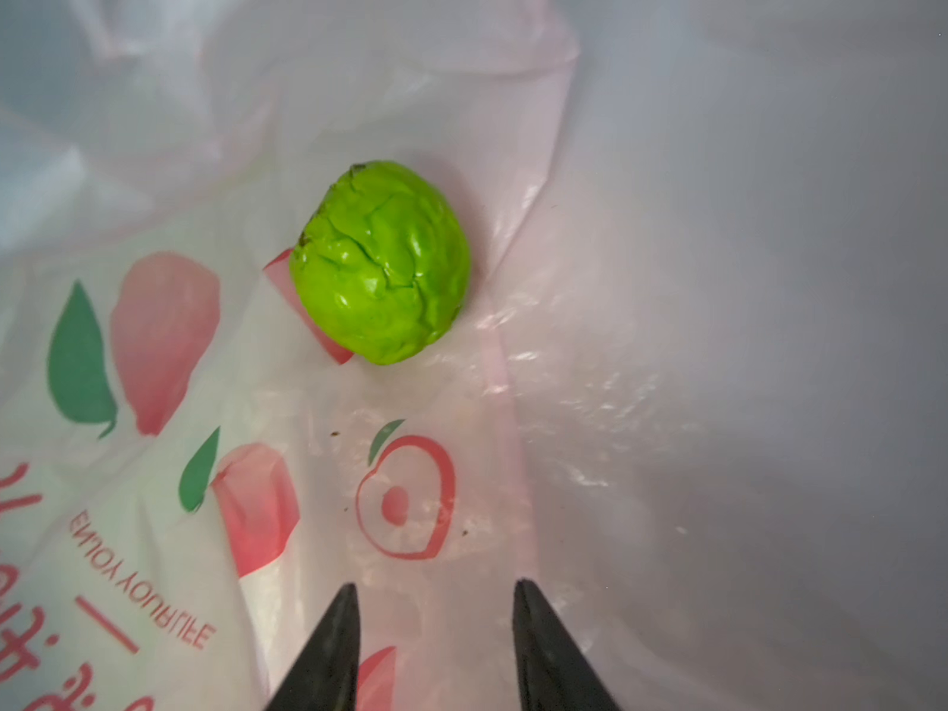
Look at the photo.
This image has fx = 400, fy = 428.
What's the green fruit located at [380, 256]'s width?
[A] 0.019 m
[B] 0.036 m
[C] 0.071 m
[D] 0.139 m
[C] 0.071 m
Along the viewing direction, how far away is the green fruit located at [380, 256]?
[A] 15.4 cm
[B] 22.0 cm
[A] 15.4 cm
